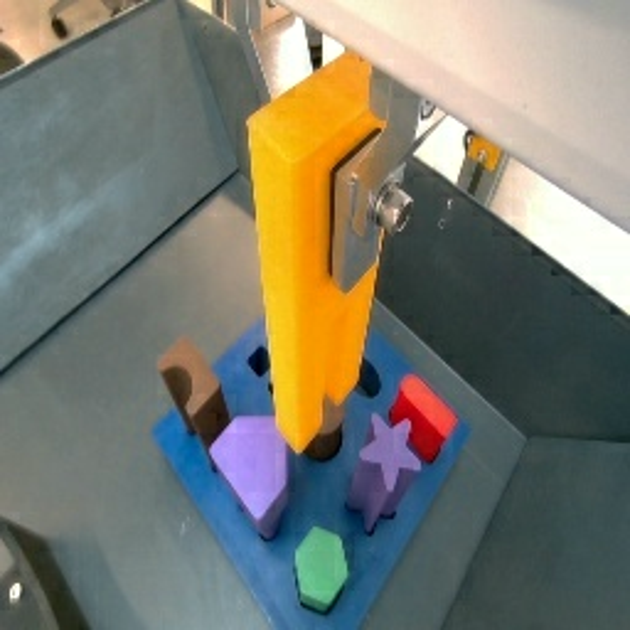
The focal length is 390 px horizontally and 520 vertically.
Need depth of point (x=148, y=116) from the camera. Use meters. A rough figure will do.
~0.54 meters
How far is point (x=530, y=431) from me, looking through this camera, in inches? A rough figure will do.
~17 inches
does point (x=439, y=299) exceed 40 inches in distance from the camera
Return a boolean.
False
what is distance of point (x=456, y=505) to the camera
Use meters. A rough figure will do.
~0.40 meters
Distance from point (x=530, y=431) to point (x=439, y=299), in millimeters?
~150 millimeters
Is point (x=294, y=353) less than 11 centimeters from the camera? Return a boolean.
False
